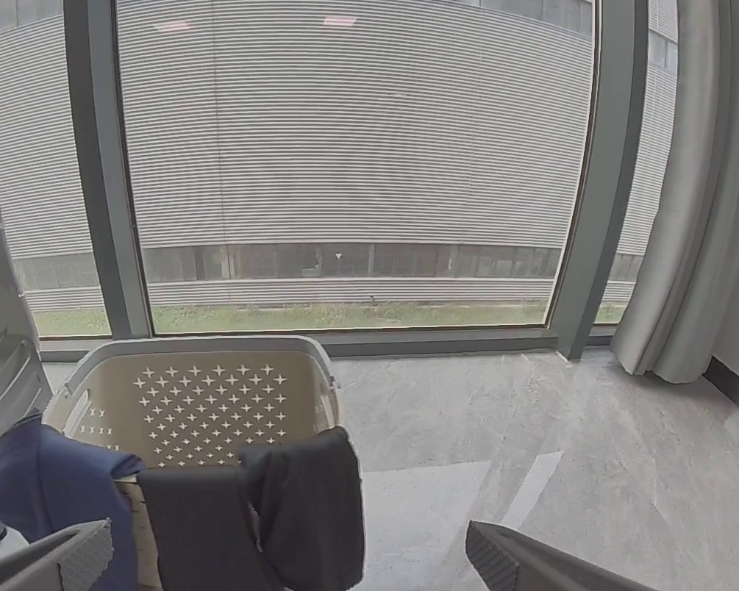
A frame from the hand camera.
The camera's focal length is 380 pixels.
Work out how far the surface at (476, 157) is from the camera's viewpoint. Answer: ~1154 mm
For this image, determine the depth of the surface at (562, 298). Answer: ~1370 mm
nearer the camera? the surface at (515, 448) or the surface at (2, 372) Answer: the surface at (2, 372)
Can you measure the surface at (2, 372) to the surface at (515, 448)? Answer: ~1158 mm
Does the surface at (82, 222) sit beyond the 700 mm mark from the camera? (yes/no) Answer: yes
Looking at this photo, what's the depth of the surface at (390, 15)? Answer: ~936 mm
Calculate the distance from the surface at (82, 222) to the surface at (249, 91). Answer: ~608 mm
